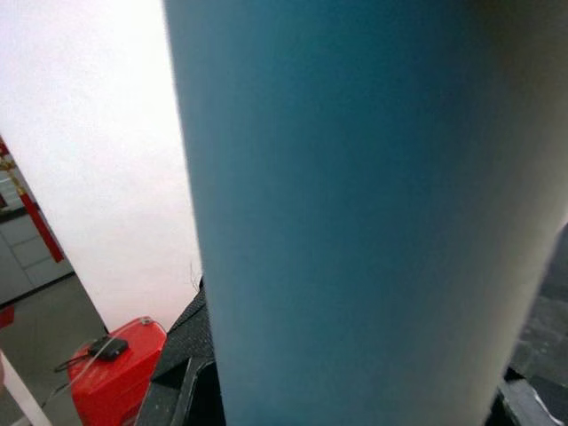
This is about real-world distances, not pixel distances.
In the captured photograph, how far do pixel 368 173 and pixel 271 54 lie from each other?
17mm

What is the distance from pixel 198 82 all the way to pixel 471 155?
3.4 centimetres

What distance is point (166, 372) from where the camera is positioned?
0.07 meters

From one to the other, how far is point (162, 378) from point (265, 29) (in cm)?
6.2

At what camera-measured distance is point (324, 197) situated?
4.3 centimetres

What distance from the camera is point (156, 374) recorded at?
68 millimetres

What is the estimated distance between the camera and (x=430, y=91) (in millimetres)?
37

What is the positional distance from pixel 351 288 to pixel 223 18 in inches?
1.44

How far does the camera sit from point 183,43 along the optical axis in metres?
0.04

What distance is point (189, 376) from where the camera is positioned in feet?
0.21

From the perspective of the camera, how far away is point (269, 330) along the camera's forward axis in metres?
0.06

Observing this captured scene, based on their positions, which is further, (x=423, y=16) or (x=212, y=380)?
(x=212, y=380)

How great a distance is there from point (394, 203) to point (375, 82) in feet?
0.05

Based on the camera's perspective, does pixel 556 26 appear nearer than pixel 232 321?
Yes

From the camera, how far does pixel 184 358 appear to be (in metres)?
0.07

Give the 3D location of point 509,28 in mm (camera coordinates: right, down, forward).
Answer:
(23, -18, 36)

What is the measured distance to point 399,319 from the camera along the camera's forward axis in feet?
0.16

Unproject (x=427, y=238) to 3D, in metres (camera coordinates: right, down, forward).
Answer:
(0.019, 0.004, 0.046)

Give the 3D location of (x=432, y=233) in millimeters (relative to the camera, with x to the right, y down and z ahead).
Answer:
(19, 3, 46)

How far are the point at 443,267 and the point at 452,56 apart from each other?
2.7 cm

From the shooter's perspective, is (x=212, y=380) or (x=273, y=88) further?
(x=212, y=380)
